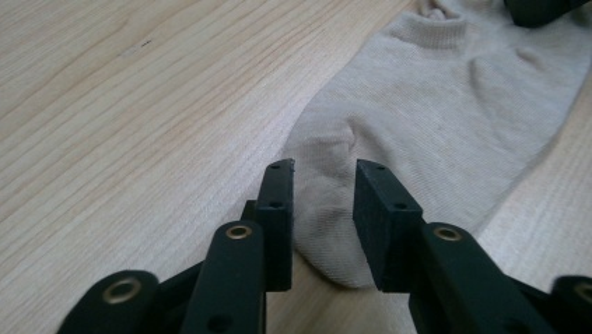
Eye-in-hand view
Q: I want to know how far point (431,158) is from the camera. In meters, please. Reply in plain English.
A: The camera is separated from point (431,158) by 0.118 m.
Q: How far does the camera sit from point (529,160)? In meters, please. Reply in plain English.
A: The distance between the lens and point (529,160) is 0.118 m.
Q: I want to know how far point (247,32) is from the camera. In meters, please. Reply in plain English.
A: As far as I can tell, point (247,32) is 0.156 m from the camera.
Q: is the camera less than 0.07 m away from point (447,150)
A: no
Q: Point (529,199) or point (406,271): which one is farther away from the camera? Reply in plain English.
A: Measured from the camera, the farther of point (529,199) and point (406,271) is point (529,199).
